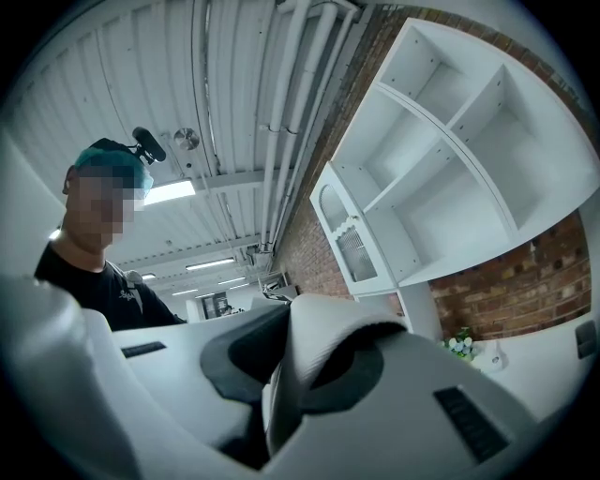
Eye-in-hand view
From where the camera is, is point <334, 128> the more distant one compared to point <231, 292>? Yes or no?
no
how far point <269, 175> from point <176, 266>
The distance is about 355 centimeters.
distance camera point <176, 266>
Estimated at 300 centimeters.
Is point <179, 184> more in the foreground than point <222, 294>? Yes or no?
yes
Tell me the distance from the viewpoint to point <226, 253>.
Approximately 337 centimeters.
